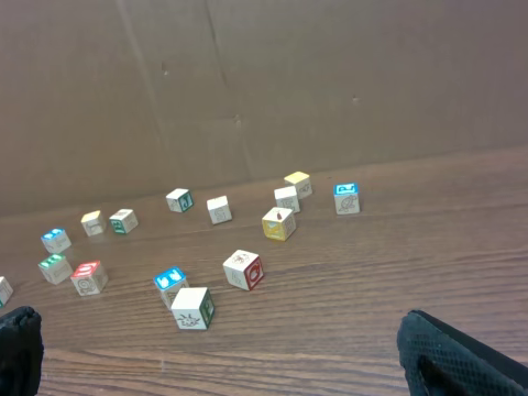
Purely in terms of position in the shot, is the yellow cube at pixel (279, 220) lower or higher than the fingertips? The yellow cube at pixel (279, 220) is higher in the shot.
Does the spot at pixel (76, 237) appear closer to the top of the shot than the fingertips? Yes.
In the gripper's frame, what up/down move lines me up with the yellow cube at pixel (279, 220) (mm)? The gripper should go 142 mm down.
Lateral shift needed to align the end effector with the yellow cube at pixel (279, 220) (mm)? Probably 62 mm to the right.
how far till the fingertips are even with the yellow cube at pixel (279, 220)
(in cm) The yellow cube at pixel (279, 220): 32.3 cm.
